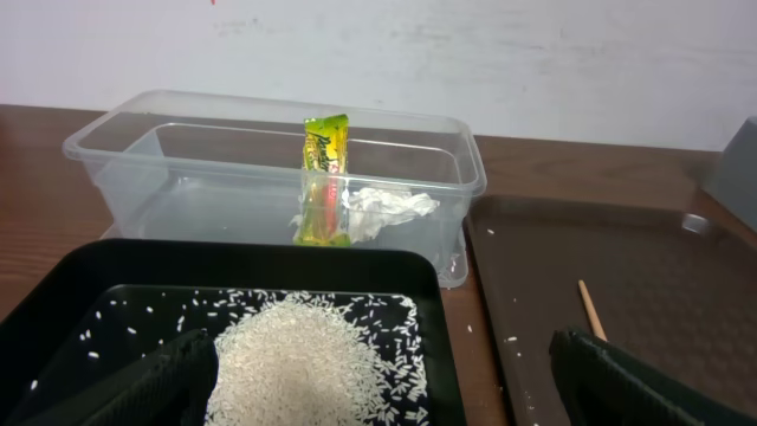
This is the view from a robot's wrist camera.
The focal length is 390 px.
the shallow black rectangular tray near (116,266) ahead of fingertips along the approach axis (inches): 7.0
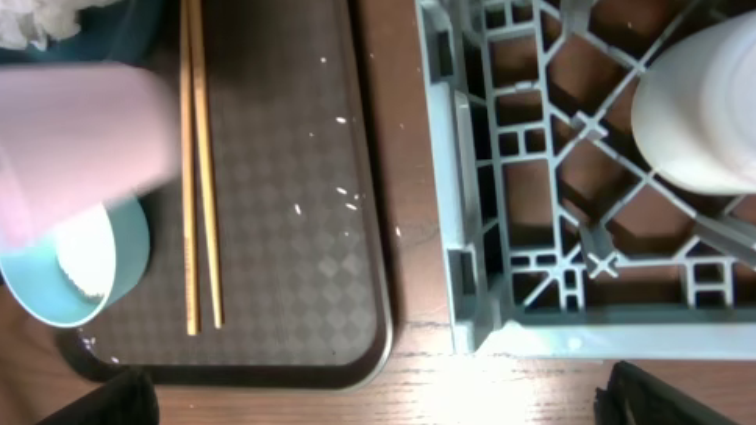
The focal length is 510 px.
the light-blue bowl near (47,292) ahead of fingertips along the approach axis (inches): 10.2
